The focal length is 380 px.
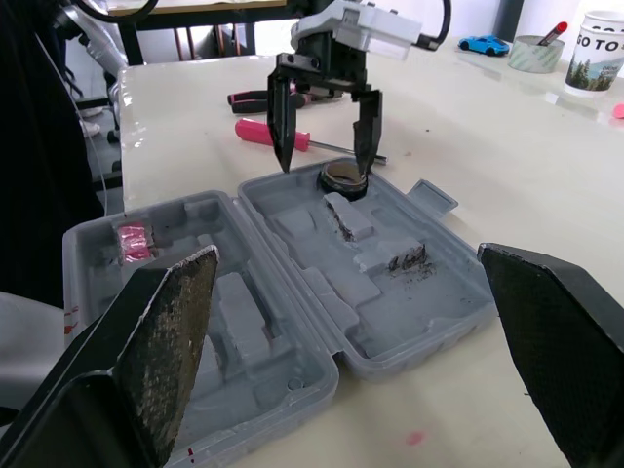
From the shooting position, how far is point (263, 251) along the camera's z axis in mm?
263

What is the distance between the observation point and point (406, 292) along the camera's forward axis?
262mm

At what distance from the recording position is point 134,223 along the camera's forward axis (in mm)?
281

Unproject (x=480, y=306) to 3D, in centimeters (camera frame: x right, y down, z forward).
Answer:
(10.9, 4.8, 24.7)

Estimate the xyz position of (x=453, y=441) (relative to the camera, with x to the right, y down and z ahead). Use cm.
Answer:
(7.1, 10.5, 19.0)

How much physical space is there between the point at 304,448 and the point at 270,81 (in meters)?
0.242

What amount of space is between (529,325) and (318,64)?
24.6 centimetres

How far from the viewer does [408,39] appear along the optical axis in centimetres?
24.0

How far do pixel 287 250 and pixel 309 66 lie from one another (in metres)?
0.134

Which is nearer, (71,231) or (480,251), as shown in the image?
(480,251)

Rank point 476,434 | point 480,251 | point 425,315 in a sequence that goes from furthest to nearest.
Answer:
point 425,315 → point 476,434 → point 480,251

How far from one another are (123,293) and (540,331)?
0.079 meters

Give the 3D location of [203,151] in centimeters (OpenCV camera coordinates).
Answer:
(-12.2, -9.2, 43.1)

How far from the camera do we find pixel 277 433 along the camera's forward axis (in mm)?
182

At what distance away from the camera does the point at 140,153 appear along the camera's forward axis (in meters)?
0.430

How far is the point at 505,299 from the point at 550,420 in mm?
27

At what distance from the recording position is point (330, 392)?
7.40 inches

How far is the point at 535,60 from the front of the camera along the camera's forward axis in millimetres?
662

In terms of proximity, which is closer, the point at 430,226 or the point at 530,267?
the point at 530,267

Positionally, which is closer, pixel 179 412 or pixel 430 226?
pixel 179 412

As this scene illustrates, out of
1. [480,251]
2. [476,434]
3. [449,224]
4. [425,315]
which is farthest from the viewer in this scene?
[449,224]

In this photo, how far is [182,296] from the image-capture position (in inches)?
2.98
